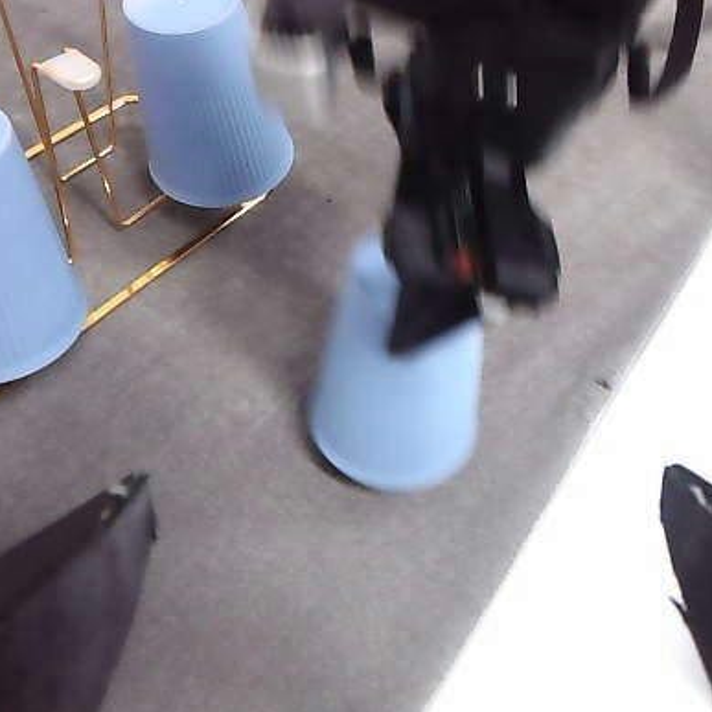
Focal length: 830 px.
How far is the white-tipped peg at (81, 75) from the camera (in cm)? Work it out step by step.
Actual span ≈ 2.4 cm
Endpoints: (53, 58), (97, 85)
Span in the image = √((97 − 53)² + (85 − 58)²) = 52 px
Depth = focal length × actual span ÷ span in the image = 830 × 2.4 ÷ 52 = 38.3 cm
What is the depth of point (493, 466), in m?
0.441
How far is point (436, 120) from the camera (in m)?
0.280
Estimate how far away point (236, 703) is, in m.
0.355
